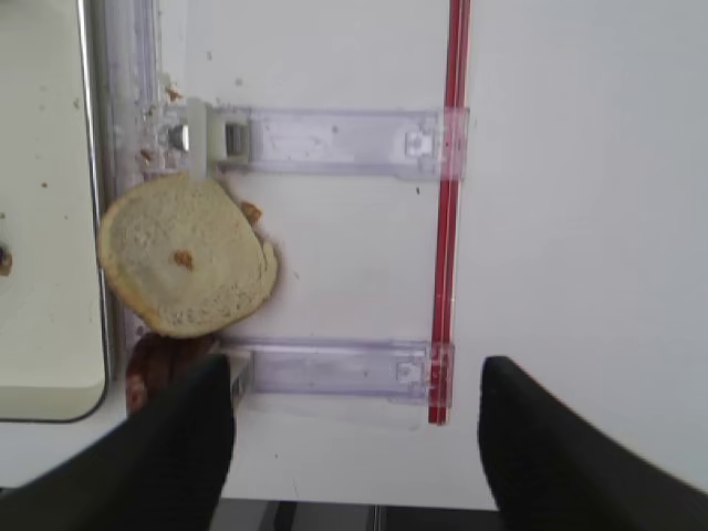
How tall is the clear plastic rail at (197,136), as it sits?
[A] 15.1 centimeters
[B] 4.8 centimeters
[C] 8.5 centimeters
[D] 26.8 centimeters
B
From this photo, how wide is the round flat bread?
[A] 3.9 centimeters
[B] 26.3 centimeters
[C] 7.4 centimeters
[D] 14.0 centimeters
C
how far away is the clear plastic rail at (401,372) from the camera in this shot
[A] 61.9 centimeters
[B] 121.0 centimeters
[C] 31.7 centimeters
C
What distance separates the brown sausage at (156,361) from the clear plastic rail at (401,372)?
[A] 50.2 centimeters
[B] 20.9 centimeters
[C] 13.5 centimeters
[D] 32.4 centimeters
C
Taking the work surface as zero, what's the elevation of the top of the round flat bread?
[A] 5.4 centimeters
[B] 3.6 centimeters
A
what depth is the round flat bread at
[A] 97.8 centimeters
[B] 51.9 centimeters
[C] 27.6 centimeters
C
